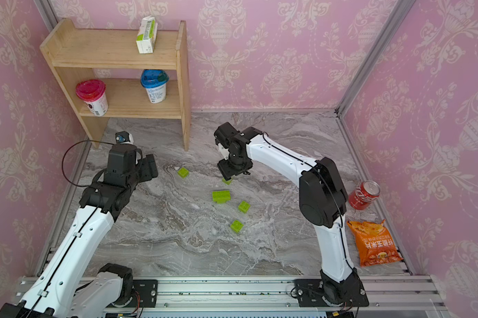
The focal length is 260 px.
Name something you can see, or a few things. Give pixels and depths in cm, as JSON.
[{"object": "green lego brick", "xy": [183, 172], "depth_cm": 99.8}, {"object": "green lego brick", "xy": [244, 206], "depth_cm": 90.5}, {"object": "green lego brick", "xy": [237, 226], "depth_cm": 86.8}, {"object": "wooden shelf unit", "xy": [100, 83], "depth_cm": 86.5}, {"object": "red soda can", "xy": [368, 191], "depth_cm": 84.2}, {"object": "orange snack bag", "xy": [376, 246], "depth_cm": 79.1}]
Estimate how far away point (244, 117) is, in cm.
120.9
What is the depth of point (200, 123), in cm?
118.4
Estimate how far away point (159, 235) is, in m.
0.864
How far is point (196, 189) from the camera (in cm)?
97.2
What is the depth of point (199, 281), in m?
0.786
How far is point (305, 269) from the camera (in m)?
0.797
